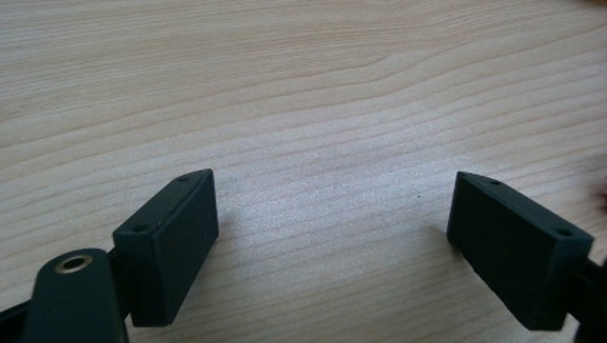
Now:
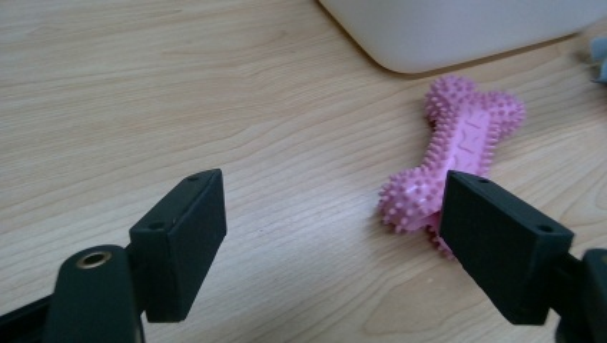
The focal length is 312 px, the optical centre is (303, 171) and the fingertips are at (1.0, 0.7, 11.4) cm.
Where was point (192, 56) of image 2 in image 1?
out of view
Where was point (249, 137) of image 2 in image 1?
[393, 69]
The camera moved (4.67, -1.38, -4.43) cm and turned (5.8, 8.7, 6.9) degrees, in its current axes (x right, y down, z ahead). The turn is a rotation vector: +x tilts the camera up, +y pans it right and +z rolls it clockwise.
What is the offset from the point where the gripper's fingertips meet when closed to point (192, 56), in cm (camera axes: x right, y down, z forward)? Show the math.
Match in image 1: out of view, so can't triangulate
Depth by eye ~ 23.2 cm
Right of the camera ~ -8.3 cm
Down from the camera ~ -8.7 cm
From the fingertips = (right, down, depth) - fingertips = (-8.3, -8.7, 23.2) - (1.0, 0.7, 11.4) = (-9.3, -9.4, 11.8) cm
Between the fingers? no
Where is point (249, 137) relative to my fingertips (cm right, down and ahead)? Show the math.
Match in image 1: (393, 69)
Lens distortion: small
With the camera's turn undone = (393, 69) rotated by (-5.8, -8.7, -6.9) degrees = (332, 99)
Parallax in x = 332 - 249 = 83 px
Pixels from centre = 332 - 303 = 29 px
Depth = (focal length * move right - pixels from centre * move ahead) / parallax = (312 * 4.67 - 29 * (-4.43)) / 83 = (1457.04 - (-128.47)) / 83 = 1585.51 / 83 = 19.1 cm
Right of the camera = (x - centre x) * depth / focal length = (249 - 303) * 19.1 / 312 = -3.3 cm
Down from the camera = (y - centre y) * depth / focal length = (137 - 171) * 19.1 / 312 = -2.1 cm
From the fingertips = (right, down, depth) - fingertips = (-3.3, -2.1, 19.1) - (1.0, 0.7, 11.4) = (-4.3, -2.8, 7.7) cm
Between the fingers? no
